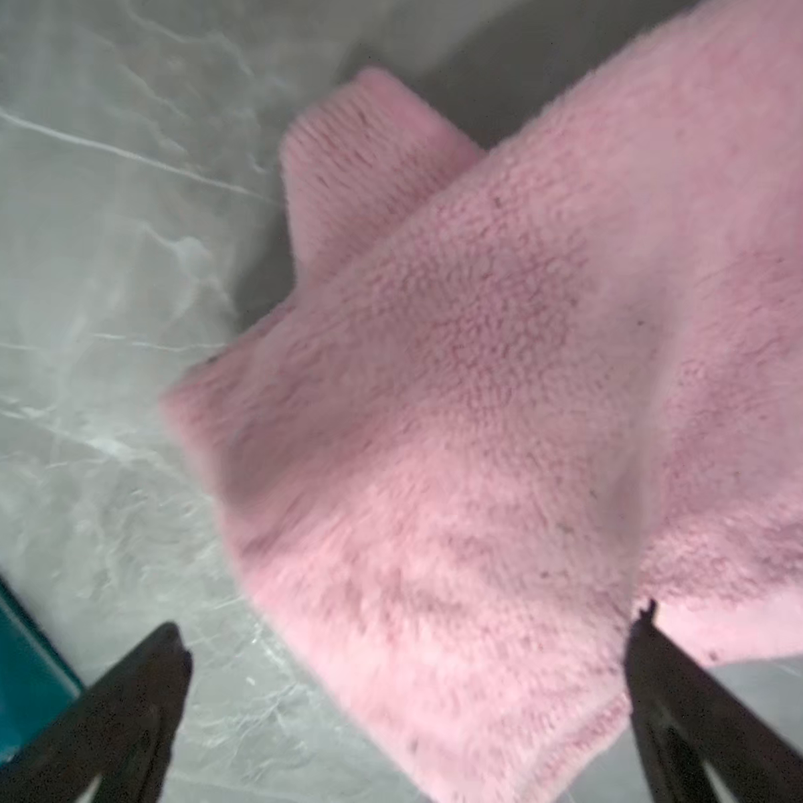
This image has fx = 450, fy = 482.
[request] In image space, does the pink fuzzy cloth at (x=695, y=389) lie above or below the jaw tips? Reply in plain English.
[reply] In the picture, the pink fuzzy cloth at (x=695, y=389) is above the jaw tips.
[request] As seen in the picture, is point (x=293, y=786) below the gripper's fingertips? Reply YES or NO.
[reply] YES.
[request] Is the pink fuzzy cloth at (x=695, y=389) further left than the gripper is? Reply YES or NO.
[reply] NO
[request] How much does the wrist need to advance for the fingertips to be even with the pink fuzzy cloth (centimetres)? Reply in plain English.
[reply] In the pointing direction, the distance still to close between the jaws and the pink fuzzy cloth is 4.0 cm.
